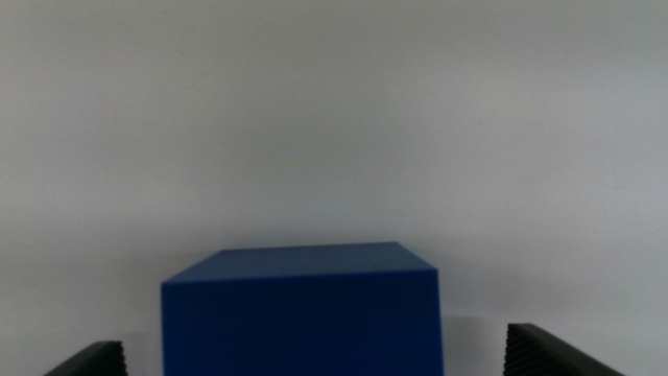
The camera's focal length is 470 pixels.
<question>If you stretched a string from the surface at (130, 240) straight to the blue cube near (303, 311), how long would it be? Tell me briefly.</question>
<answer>The surface at (130, 240) and the blue cube near (303, 311) are 65 mm apart.</answer>
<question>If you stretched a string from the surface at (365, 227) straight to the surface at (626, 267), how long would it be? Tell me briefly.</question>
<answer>The surface at (365, 227) and the surface at (626, 267) are 77 mm apart.</answer>
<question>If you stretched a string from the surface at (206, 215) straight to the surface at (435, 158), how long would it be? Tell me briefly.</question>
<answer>The surface at (206, 215) and the surface at (435, 158) are 70 mm apart.</answer>
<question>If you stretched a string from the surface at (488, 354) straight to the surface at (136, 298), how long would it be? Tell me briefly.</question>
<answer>The surface at (488, 354) and the surface at (136, 298) are 107 mm apart.</answer>
